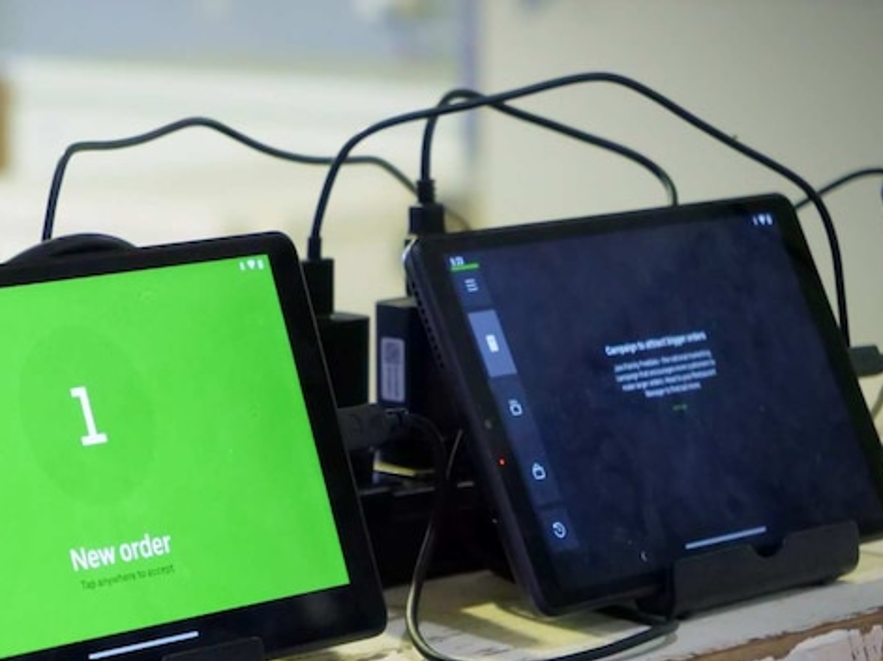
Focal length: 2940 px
Q: How far does the camera sit from the black cable seen at (583, 79)? Round it. Write numbers in words.
A: one hundred twenty-three centimetres
Q: Straight-line distance, the black cable seen at (583, 79) to the tablet seen at (75, 465)? Round it. Write numbers in words.
A: thirty-six centimetres
